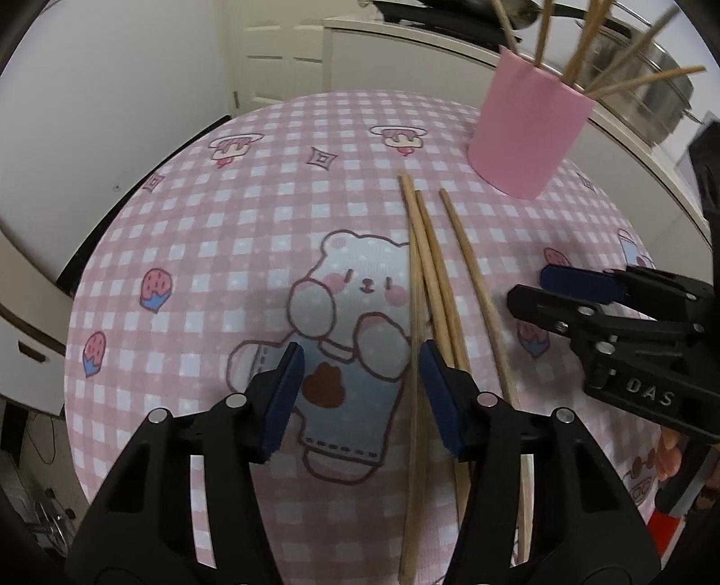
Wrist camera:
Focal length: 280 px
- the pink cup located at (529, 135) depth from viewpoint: 15.5 cm
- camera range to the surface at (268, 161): 20.0 cm
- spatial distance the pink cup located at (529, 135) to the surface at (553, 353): 15.0 cm
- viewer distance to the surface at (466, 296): 15.1 cm
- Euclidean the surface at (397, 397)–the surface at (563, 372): 10.5 cm
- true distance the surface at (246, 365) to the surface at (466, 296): 12.4 cm
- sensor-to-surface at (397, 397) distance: 12.1 cm
